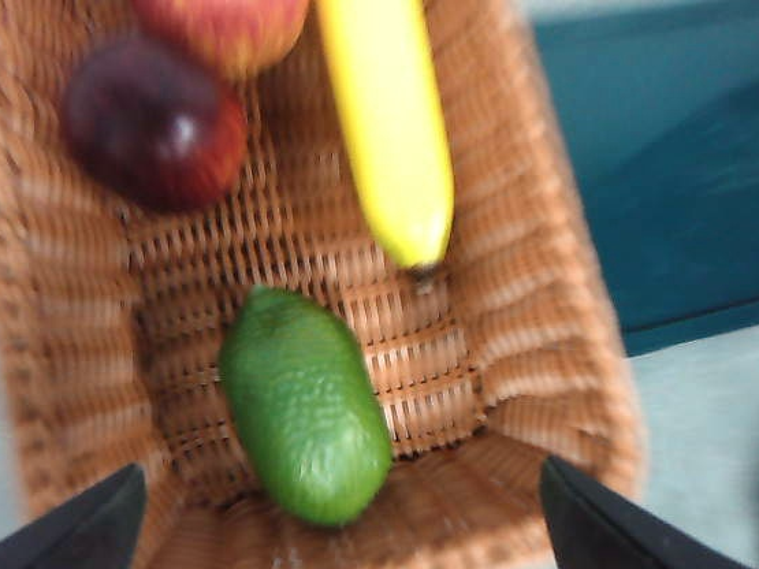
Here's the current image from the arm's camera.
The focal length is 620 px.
Q1. How far left/right must the TCP travel to sit in line with the dark red-purple fruit located at <153, 121>, in centimetres?
A1. left 6.4 cm

Q2. In order to align with the banana located at <387, 129>, should the arm translate left or right?
A2. right

Q3. How big is the gap between the gripper tips and the avocado located at <304, 404>, in centimetres?
A3. around 8.2 cm

Q4. sideways offset the red apple located at <226, 26> vs gripper
(in centimetres)
A4. left 4.2 cm

Q5. Determine the axial distance between the fingertips and the dark red-purple fruit located at <153, 121>. (in centimetres)
A5. around 11.0 cm

Q6. how much further forward from fingertips to the banana located at <387, 129>
(in centimetres)
A6. around 14.3 cm

Q7. Going 20 cm along the direction the fingers point: short of the red apple located at <226, 26> still? (Y/N)
A7. N

Q8. From the wrist camera's point of view, how high or low is the banana located at <387, 129> relative to the gripper's aim, in centimetres?
A8. up 5.9 cm

